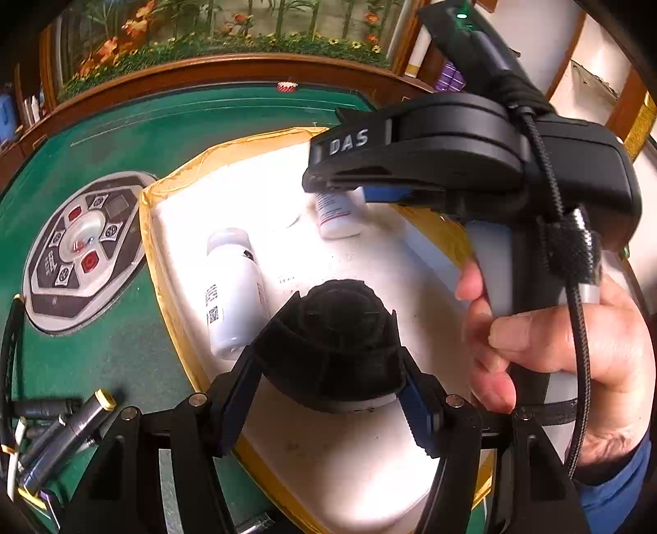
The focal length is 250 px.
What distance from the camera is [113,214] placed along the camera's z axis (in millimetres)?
171

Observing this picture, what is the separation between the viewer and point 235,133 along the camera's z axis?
26.9 cm

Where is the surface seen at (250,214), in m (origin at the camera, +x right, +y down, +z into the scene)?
(-0.055, -0.052, 0.179)

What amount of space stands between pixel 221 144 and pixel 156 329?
14.8 cm

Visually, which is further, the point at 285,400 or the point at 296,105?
the point at 296,105

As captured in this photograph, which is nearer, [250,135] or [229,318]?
[229,318]

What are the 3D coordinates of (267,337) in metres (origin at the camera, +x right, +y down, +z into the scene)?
(-0.023, 0.021, 0.098)

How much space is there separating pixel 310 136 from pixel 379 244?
12.6 centimetres

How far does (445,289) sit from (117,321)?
0.811 ft

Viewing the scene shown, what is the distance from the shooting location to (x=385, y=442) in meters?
0.126

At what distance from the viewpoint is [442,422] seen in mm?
63

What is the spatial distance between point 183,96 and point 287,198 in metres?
0.416

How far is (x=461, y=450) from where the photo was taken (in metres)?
0.048

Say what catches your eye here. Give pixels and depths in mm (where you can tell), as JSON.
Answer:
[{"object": "white foam box", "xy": [369, 472], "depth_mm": 115}, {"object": "round control panel", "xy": [82, 246]}]

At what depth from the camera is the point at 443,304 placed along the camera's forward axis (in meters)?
0.178

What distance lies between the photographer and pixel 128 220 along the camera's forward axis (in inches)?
6.75

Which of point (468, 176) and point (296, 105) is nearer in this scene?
point (468, 176)

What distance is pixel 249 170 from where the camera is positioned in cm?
18.7
